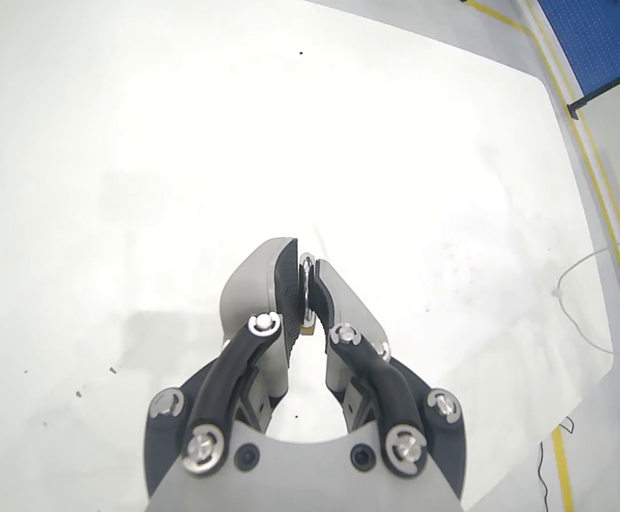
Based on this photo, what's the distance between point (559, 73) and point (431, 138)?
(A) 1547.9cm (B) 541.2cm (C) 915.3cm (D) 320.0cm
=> D
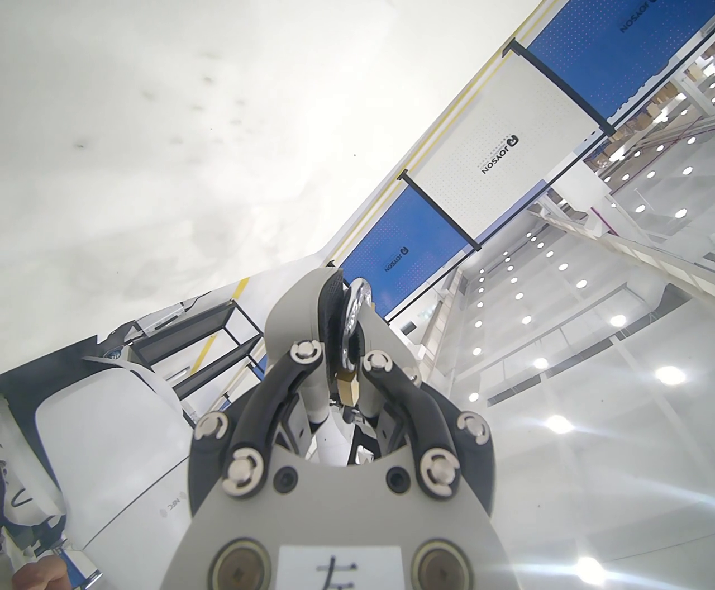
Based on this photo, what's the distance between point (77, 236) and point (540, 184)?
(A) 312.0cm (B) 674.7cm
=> A
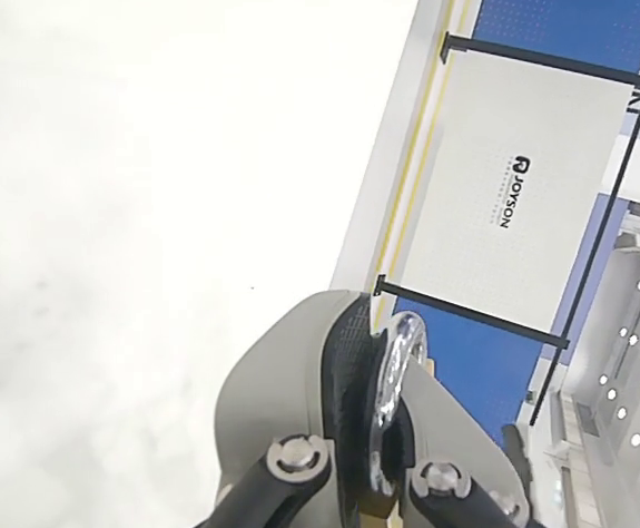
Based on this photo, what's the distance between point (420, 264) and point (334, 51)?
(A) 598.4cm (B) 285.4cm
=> B
